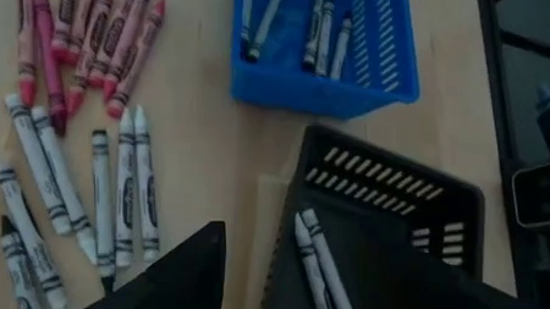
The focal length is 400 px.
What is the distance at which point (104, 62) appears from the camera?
0.768 ft

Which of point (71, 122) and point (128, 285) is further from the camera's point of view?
point (71, 122)

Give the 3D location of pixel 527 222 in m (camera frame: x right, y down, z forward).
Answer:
(0.176, 0.048, 0.282)

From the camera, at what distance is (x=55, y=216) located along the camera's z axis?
0.20m

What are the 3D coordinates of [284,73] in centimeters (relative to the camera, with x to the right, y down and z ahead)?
(0.4, -4.2, 21.1)

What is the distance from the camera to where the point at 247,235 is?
9.14 inches

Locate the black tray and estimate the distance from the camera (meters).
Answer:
(381,254), 0.085 meters

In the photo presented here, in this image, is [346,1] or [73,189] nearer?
[73,189]

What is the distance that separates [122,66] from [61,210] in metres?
0.09

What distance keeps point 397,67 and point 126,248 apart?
0.633 feet

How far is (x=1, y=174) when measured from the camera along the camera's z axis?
0.641 feet

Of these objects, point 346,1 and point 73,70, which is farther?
point 346,1

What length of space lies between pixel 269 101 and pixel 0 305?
18.1 cm

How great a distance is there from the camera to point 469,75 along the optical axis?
0.34 meters

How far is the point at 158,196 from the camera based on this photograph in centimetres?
22.3

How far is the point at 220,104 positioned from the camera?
257 millimetres

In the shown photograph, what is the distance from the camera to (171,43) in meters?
0.26

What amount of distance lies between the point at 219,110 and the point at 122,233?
0.10m
